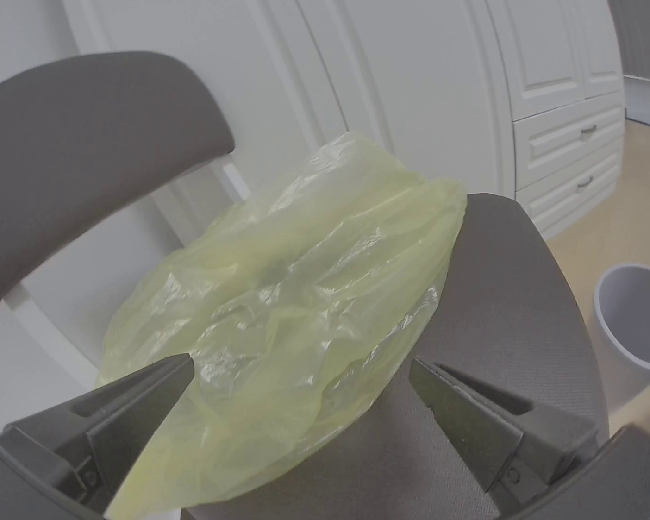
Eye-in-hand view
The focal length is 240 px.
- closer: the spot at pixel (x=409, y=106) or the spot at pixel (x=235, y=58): spot at pixel (x=235, y=58)
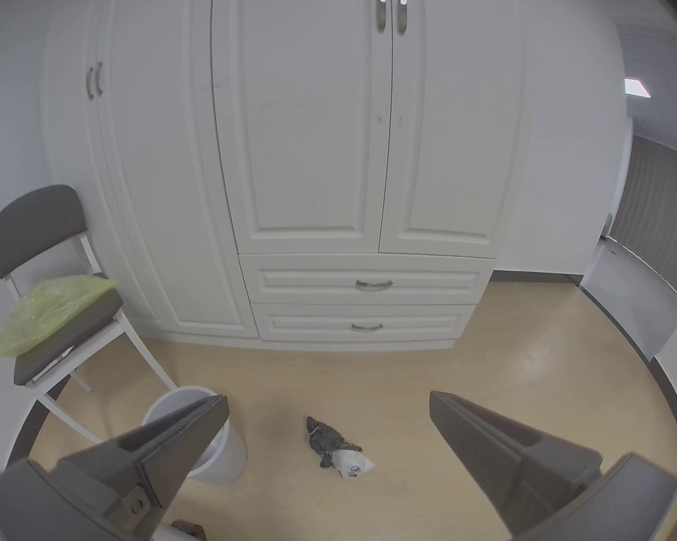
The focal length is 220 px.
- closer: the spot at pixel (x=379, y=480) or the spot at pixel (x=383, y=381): spot at pixel (x=379, y=480)
